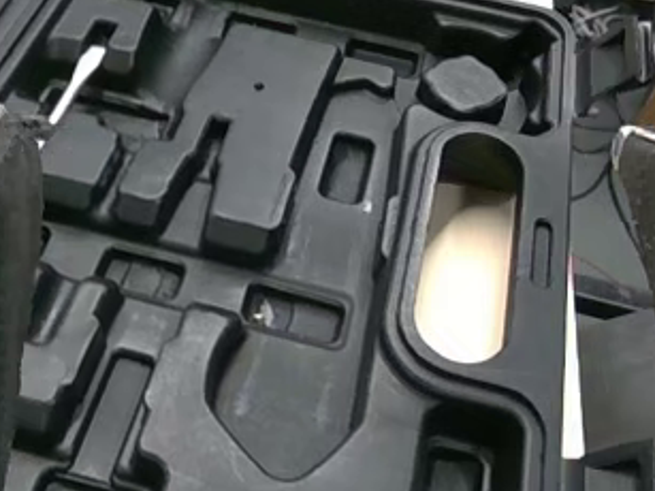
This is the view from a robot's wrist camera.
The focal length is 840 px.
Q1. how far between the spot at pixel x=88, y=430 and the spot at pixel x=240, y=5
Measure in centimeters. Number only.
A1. 18.2

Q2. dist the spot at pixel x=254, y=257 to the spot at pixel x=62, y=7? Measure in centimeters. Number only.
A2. 12.5

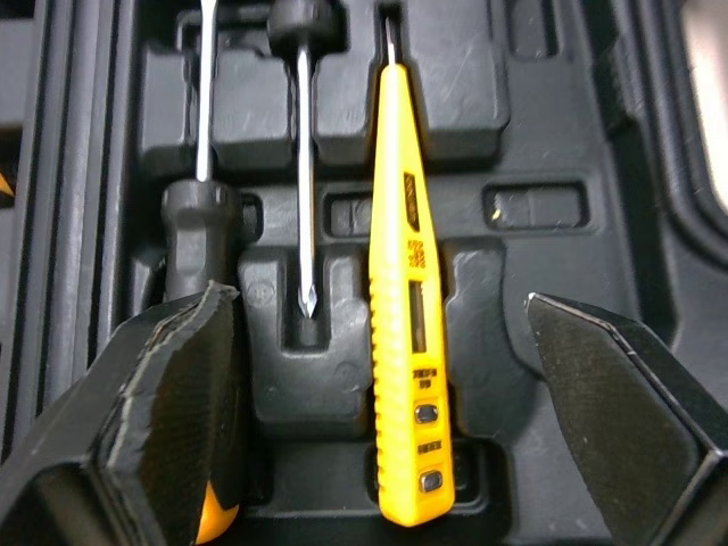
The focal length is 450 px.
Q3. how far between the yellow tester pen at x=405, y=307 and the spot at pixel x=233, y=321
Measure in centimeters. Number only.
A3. 4.0

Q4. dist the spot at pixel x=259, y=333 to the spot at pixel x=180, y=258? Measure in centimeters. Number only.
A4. 2.8

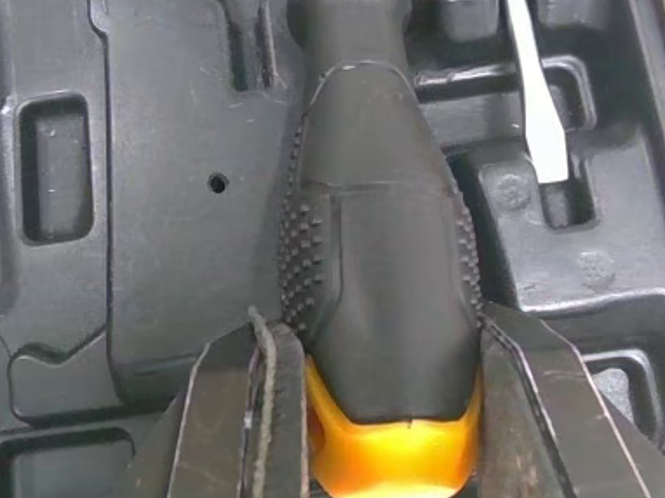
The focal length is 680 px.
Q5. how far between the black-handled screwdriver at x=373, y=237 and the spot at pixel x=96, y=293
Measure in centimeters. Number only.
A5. 6.1

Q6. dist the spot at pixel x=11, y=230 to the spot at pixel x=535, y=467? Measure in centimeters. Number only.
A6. 10.6

